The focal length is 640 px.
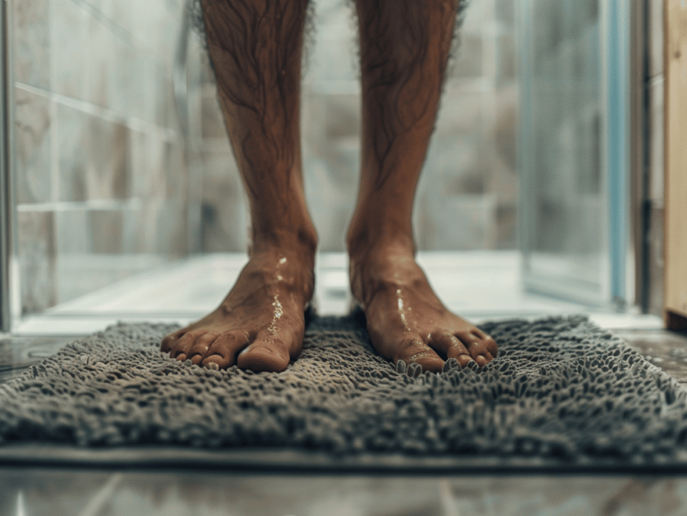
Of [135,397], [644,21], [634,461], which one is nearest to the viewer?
[634,461]

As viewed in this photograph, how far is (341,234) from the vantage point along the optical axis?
2676 mm

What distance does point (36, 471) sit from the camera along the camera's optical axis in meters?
0.51

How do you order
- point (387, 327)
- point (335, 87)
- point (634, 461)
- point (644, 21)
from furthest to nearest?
point (335, 87) → point (644, 21) → point (387, 327) → point (634, 461)

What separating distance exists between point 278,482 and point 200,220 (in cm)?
230

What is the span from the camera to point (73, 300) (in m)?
1.43

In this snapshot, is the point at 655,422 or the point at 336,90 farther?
the point at 336,90

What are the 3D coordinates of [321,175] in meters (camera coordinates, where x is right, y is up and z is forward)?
(-0.09, 0.35, 2.69)

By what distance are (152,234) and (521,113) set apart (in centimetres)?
123

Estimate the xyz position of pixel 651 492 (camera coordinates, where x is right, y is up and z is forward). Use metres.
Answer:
(0.23, -0.17, 0.48)

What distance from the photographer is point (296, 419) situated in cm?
56

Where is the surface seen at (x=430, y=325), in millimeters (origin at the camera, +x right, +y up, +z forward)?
(114, -88, 837)

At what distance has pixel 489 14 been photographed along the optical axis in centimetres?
272

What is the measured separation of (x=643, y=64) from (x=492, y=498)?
1055 millimetres

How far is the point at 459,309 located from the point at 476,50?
1.74 meters

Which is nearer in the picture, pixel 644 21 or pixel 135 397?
pixel 135 397

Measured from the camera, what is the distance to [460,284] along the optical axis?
186 cm

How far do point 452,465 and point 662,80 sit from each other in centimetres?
95

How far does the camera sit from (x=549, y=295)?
1607mm

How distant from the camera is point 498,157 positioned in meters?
2.73

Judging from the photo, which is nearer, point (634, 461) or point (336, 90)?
point (634, 461)

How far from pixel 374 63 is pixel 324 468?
63cm

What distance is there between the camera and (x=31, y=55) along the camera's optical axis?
120 centimetres
